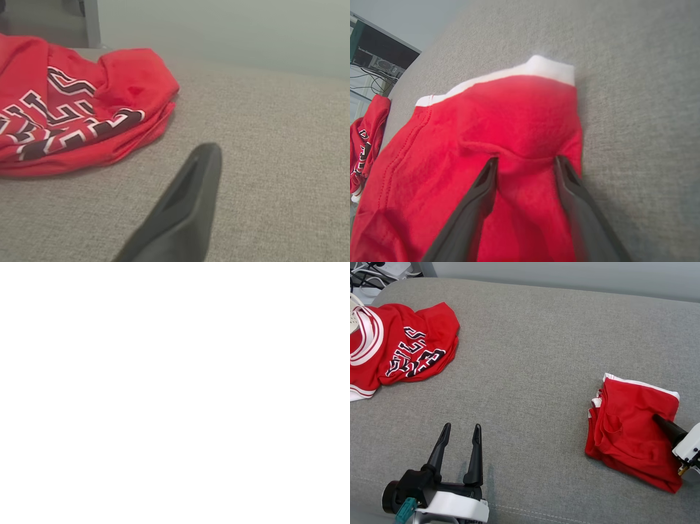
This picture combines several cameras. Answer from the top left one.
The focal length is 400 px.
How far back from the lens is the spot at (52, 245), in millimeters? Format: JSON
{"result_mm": 265}
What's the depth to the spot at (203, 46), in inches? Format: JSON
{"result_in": 32.5}
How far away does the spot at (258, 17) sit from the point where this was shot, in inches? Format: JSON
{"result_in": 29.7}
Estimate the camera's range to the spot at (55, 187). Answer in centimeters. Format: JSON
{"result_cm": 30.7}
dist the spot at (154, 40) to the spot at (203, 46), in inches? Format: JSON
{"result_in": 3.9}
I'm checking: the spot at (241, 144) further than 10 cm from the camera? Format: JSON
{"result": true}
